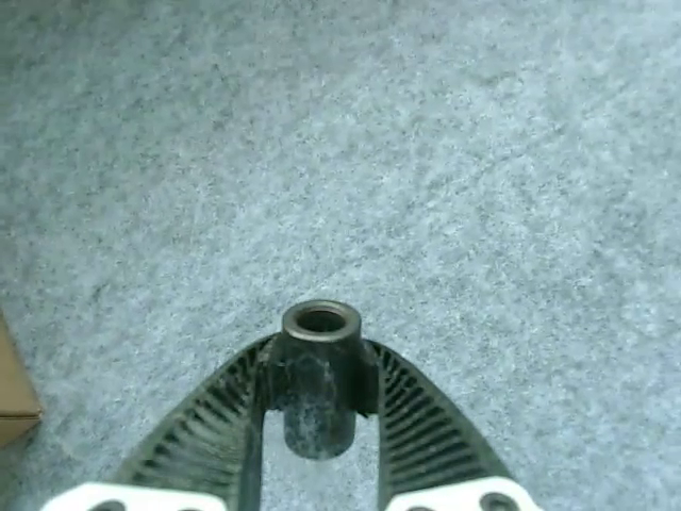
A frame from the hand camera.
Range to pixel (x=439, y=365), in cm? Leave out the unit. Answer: 18.8
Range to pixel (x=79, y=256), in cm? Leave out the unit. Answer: 22.9
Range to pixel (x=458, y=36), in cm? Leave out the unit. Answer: 23.7
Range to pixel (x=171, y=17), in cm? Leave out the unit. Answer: 27.0
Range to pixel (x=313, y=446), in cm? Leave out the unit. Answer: 11.8
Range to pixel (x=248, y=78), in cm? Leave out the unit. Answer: 24.8
